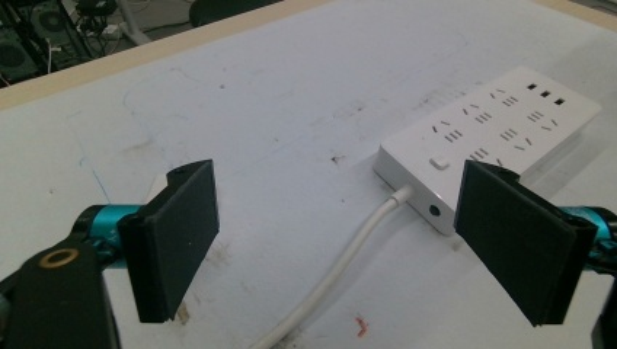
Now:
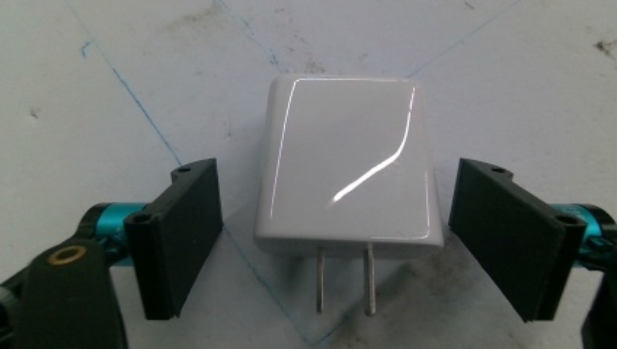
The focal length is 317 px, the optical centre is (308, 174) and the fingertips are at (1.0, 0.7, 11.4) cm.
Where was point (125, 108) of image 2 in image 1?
[95, 189]
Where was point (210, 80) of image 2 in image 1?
[138, 176]
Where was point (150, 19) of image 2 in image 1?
[116, 147]
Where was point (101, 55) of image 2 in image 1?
[88, 164]
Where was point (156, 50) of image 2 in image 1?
[116, 162]
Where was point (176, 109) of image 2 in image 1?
[119, 190]
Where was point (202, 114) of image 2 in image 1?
[131, 192]
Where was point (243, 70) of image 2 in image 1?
[155, 172]
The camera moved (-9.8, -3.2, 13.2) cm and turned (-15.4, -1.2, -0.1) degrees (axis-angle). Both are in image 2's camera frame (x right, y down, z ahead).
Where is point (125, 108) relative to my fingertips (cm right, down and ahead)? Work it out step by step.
Same point in image 1: (95, 189)
Lens distortion: small, but the point shifts too little to triangulate reliably
Estimated depth ~ 12.0 cm
Right of the camera = (x - centre x) * depth / focal length = (125 - 308) * 12.0 / 317 = -6.9 cm
Down from the camera = (y - centre y) * depth / focal length = (108 - 174) * 12.0 / 317 = -2.5 cm
Offset = (right, down, depth) - fingertips = (-6.9, -2.5, 12.0) - (1.0, 0.7, 11.4) = (-7.9, -3.2, 0.6) cm
Between the fingers? no
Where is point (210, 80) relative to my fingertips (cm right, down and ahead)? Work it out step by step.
Same point in image 1: (138, 176)
Lens distortion: small
With the camera's turn undone = (138, 176) rotated by (15.4, 1.2, 0.1) degrees = (141, 89)
Parallax in x = 141 - 210 = -69 px
Pixels from centre = 141 - 308 = -167 px
Depth = (focal length * move right - pixels from centre * move ahead) / parallax = (317 * (-9.8) - (-167) * 13.2) / (-69) = (-3106.6 - (-2204.4)) / (-69) = -902.2 / (-69) = 13.1 cm
Right of the camera = (x - centre x) * depth / focal length = (210 - 308) * 13.1 / 317 = -4.0 cm
Down from the camera = (y - centre y) * depth / focal length = (80 - 174) * 13.1 / 317 = -3.9 cm
Offset = (right, down, depth) - fingertips = (-4.0, -3.9, 13.1) - (1.0, 0.7, 11.4) = (-5.0, -4.6, 1.7) cm
Between the fingers? no
